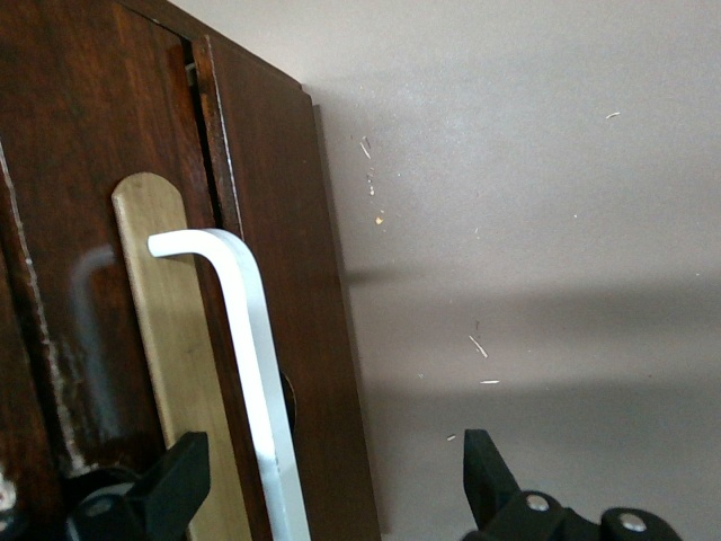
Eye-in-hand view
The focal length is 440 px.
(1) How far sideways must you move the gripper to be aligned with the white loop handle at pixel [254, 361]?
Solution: Probably 24 mm to the left.
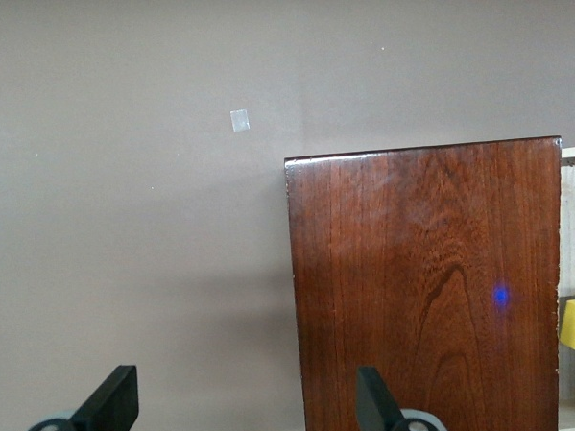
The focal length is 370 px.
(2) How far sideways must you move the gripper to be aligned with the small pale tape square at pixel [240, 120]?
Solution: Probably 35 mm to the left.
